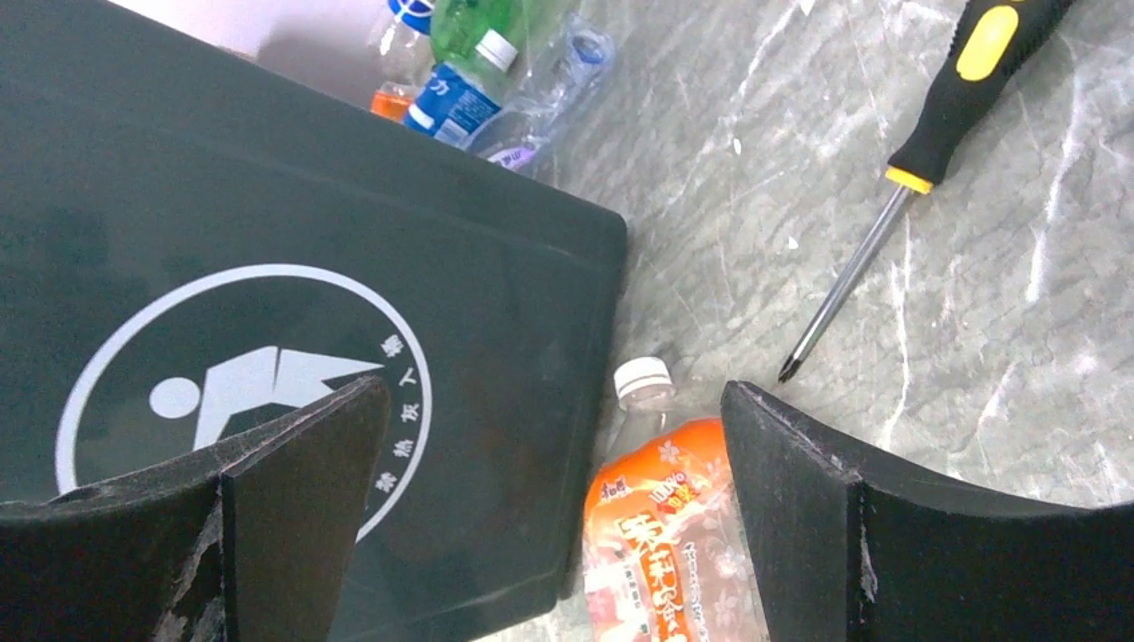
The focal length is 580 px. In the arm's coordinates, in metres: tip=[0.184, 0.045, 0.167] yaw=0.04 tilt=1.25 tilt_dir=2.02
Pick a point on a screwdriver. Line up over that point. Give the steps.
Screwdriver: pixel (1002, 43)
Going straight down, the gripper lands at: (853, 405)
Gap right in the picture: about 0.075 m
Gap up in the picture: about 0.122 m
Picture right, in the arm's axes = (cos(yaw), sin(yaw)) = (cos(0.04), sin(0.04)) = (0.999, 0.040)
Picture up, in the arm's axes = (-sin(yaw), cos(yaw)) = (-0.040, 0.999)
Move = gap right * picture right + gap up * picture up = 0.075 * (0.999, 0.040) + 0.122 * (-0.040, 0.999) = (0.070, 0.125) m
Target = tip + move = (0.184, 0.045) + (0.070, 0.125) = (0.254, 0.170) m
Distance to move = sqrt(0.070^2 + 0.125^2) = 0.143 m
Lined up already (within 0.02 m)? 0.143 >= 0.02, so no
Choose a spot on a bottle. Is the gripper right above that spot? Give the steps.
Bottle: pixel (510, 141)
Going straight down, the gripper lands at: (853, 405)
Gap right in the picture: about -0.235 m
Gap up in the picture: about 0.210 m
Picture right, in the arm's axes = (cos(yaw), sin(yaw)) = (cos(0.04), sin(0.04)) = (0.999, 0.040)
Picture up, in the arm's axes = (-sin(yaw), cos(yaw)) = (-0.040, 0.999)
Move = gap right * picture right + gap up * picture up = -0.235 * (0.999, 0.040) + 0.210 * (-0.040, 0.999) = (-0.243, 0.200) m
Target = tip + move = (0.184, 0.045) + (-0.243, 0.200) = (-0.059, 0.245) m
Distance to move = sqrt((-0.243)^2 + 0.200^2) = 0.315 m
Lined up (within 0.02 m)? 0.315 >= 0.02, so no
